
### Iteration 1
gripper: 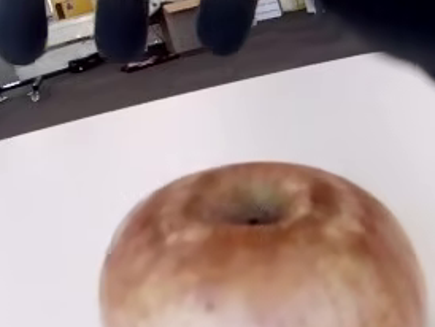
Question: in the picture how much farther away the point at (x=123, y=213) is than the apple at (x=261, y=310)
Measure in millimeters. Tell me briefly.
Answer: Roughly 244 mm farther from the camera.

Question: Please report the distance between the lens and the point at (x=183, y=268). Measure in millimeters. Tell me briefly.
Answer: Looks like 134 mm.

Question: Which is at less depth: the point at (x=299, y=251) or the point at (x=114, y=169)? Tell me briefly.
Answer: That would be the point at (x=299, y=251).

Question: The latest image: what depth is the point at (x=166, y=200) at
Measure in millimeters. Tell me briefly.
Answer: I'd say 159 mm.


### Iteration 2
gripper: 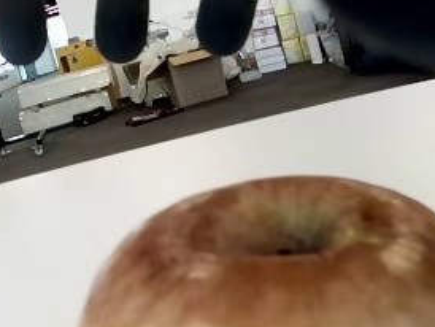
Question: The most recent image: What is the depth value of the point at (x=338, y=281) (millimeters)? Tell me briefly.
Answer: That's 92 mm.

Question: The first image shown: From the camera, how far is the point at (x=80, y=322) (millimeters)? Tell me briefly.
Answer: 257 mm, roughly.

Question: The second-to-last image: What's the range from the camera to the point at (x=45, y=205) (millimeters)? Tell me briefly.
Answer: Roughly 415 mm.

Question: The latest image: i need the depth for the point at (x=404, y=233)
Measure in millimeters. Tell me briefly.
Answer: Somewhere near 104 mm.

